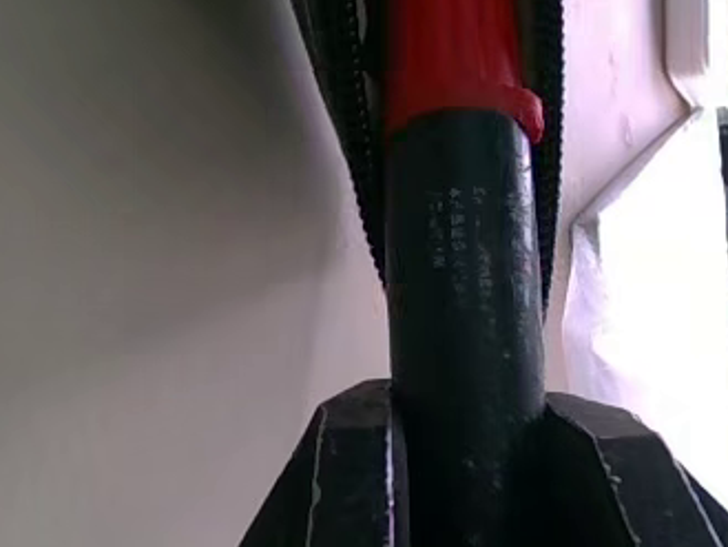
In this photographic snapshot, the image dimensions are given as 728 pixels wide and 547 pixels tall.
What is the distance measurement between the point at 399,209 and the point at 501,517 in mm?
37

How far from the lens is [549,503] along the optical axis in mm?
80

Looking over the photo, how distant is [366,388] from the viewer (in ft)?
0.310

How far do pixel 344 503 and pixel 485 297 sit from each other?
0.101 ft

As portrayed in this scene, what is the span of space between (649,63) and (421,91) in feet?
1.285

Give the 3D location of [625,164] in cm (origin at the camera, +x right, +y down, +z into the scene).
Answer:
(12.2, -5.0, 40.7)

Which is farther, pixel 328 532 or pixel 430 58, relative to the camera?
pixel 430 58

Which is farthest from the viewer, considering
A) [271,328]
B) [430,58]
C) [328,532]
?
[271,328]

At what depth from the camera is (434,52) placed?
104 mm

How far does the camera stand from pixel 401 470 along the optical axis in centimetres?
7.6

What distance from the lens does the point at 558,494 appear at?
7.8 centimetres

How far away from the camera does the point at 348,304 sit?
7.46 inches

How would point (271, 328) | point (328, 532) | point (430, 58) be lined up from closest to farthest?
point (328, 532) < point (430, 58) < point (271, 328)

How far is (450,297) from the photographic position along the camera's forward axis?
3.56 inches

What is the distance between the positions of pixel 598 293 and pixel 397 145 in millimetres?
230

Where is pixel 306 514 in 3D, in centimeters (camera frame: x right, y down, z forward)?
(-0.4, 1.9, 6.7)

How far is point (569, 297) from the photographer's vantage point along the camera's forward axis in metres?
0.309

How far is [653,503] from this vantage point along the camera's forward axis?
0.066 meters

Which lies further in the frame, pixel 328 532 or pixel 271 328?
pixel 271 328

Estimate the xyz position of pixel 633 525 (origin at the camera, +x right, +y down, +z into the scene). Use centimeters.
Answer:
(2.0, 1.9, 6.3)
